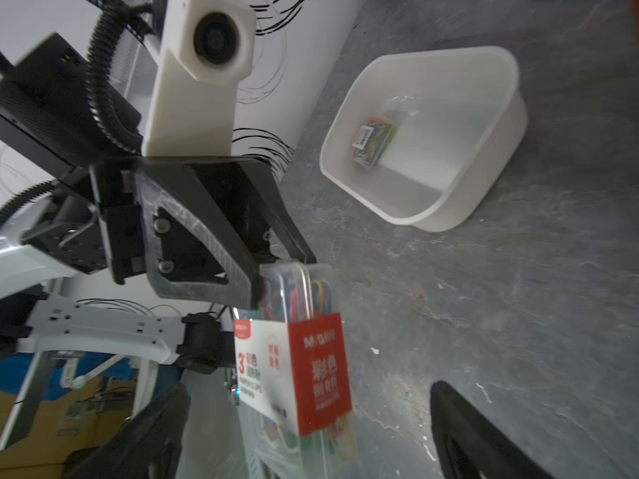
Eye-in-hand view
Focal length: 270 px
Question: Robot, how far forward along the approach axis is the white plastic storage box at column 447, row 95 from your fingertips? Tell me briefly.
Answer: Estimated 30.1 cm.

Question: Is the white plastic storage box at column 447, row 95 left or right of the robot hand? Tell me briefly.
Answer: Hmm, right.

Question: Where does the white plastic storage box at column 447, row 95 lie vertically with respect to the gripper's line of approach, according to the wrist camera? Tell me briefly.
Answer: Around 8.4 cm up, I think.

